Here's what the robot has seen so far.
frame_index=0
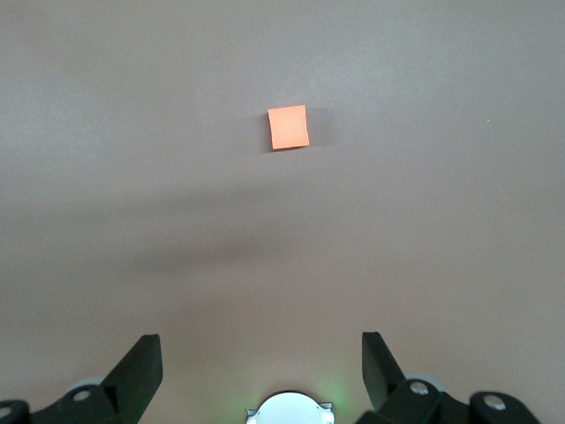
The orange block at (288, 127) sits 57.2 centimeters from the camera.
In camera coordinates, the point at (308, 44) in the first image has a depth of 56.6 centimeters.
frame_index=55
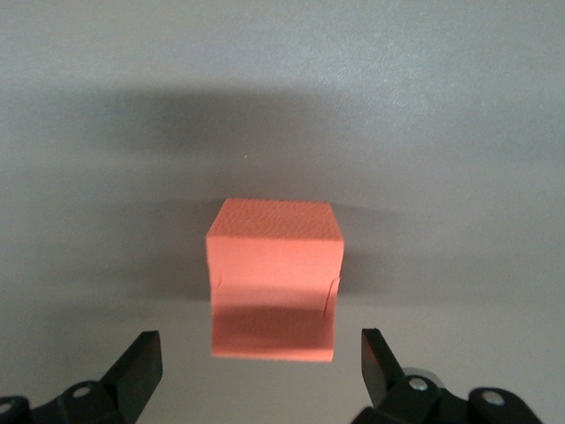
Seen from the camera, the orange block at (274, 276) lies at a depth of 15.7 centimeters.
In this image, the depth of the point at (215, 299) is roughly 16.2 centimeters.
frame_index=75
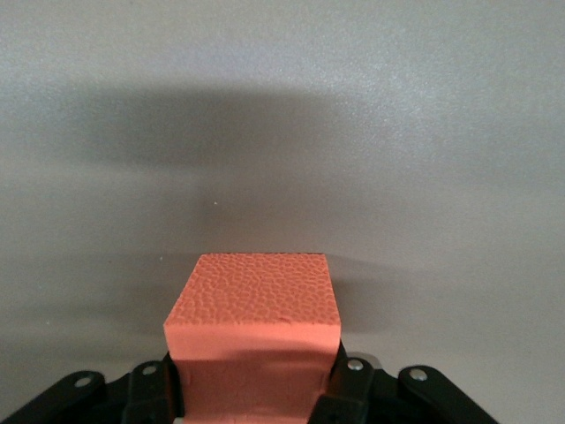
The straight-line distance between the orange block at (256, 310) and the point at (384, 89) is 10.4 centimeters.
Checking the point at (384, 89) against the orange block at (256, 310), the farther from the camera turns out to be the point at (384, 89).
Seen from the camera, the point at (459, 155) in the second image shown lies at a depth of 19.3 centimeters.
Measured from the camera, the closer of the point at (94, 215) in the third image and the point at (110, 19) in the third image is the point at (110, 19) in the third image.
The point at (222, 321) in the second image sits 16.5 centimeters from the camera.
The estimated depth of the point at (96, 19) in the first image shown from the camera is 55.8 centimeters.
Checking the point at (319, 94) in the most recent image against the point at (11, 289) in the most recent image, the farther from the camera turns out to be the point at (11, 289) in the most recent image.
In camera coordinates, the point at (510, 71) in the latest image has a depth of 14.2 centimeters.
